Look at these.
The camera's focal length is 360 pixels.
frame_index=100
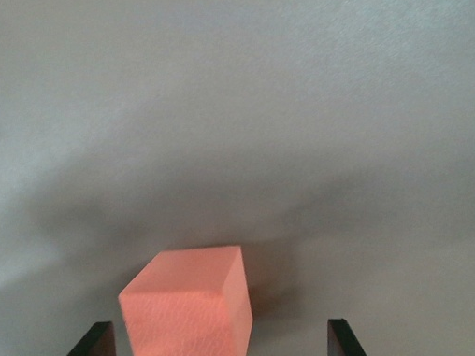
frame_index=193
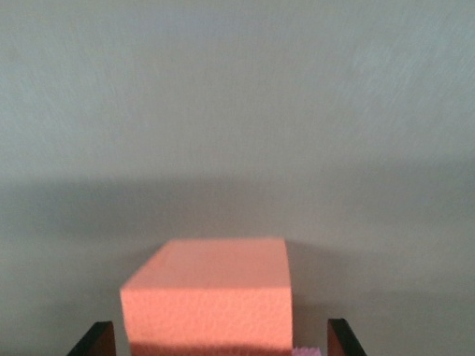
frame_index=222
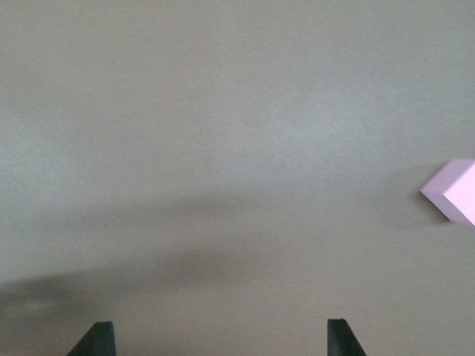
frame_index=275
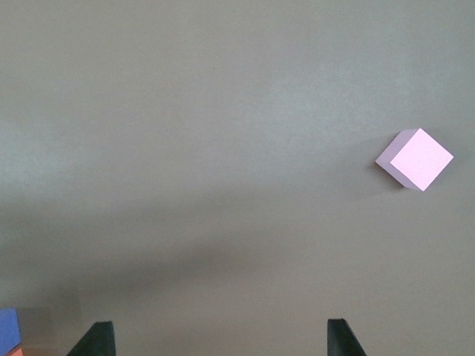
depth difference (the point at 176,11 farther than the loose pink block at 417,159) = 7.4 centimetres
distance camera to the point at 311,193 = 54.5 centimetres
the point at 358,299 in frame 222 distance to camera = 49.7 centimetres
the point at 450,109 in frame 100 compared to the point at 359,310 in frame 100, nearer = the point at 450,109 in frame 100
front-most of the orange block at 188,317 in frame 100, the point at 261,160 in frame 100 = the orange block at 188,317 in frame 100
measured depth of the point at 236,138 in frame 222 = 50.0 centimetres
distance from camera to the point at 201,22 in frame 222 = 49.7 centimetres
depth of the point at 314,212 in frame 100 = 23.3 centimetres
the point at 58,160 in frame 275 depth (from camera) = 57.1 centimetres
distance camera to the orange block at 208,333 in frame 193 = 12.3 centimetres
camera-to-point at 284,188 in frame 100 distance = 23.3 centimetres
